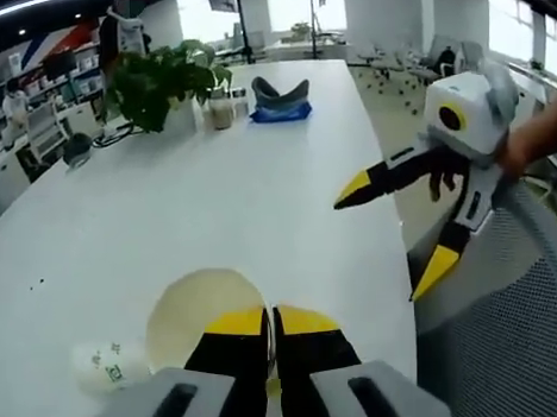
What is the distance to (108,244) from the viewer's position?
37.9 centimetres

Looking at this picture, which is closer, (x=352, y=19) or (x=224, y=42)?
(x=352, y=19)

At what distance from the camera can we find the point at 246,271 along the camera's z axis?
32.5 centimetres

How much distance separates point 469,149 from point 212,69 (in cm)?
65.0

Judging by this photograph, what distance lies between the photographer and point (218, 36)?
13.952ft

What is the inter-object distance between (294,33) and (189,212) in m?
4.133

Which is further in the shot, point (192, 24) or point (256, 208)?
point (192, 24)

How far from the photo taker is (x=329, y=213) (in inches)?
15.47

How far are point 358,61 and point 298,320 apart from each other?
5.030 m

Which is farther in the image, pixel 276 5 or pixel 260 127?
pixel 276 5

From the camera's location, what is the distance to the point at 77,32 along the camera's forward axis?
3.047m

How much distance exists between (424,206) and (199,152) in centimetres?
153.1

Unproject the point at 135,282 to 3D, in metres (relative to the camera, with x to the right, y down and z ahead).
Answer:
(-0.208, 0.113, 0.316)

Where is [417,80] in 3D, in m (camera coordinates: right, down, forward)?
(2.525, -2.232, 3.586)

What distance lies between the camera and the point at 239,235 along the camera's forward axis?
1.231ft

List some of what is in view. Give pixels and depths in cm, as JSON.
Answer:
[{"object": "potted plant", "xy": [161, 82], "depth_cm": 53.6}]

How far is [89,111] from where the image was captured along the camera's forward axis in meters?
2.238

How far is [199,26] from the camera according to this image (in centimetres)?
419.4
